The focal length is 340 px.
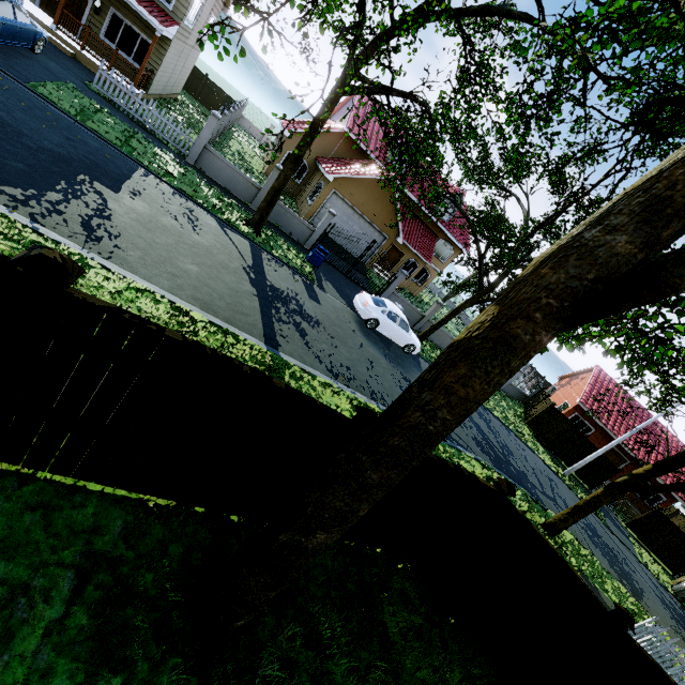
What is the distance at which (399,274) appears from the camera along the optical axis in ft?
69.9

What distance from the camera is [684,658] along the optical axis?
35.2 feet

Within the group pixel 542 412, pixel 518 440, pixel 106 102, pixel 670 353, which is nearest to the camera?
pixel 670 353

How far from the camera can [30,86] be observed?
423 inches

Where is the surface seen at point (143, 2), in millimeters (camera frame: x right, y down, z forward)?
(-8578, -14681, 14797)

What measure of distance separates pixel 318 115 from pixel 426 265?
21557 mm

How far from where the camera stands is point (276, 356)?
913cm

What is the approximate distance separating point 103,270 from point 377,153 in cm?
2407

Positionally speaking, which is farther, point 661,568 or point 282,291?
point 661,568

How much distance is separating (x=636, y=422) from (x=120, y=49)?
43852 millimetres

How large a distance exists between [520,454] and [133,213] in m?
21.0

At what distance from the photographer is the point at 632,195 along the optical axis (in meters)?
2.03

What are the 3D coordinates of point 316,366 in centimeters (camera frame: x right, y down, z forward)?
(-79, 73, 1035)

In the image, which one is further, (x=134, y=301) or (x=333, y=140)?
(x=333, y=140)

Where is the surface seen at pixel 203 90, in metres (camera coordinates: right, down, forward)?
(-11.74, -21.35, 29.02)

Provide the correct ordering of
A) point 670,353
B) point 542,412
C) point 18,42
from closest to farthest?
point 670,353 → point 18,42 → point 542,412

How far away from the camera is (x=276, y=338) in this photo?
32.5ft

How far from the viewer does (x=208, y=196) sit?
46.5 feet

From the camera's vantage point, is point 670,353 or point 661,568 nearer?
point 670,353

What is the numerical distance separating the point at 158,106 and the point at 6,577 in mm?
23217

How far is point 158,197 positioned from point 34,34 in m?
7.62

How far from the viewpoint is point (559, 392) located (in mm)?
35062

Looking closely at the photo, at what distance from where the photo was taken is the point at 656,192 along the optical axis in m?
1.95
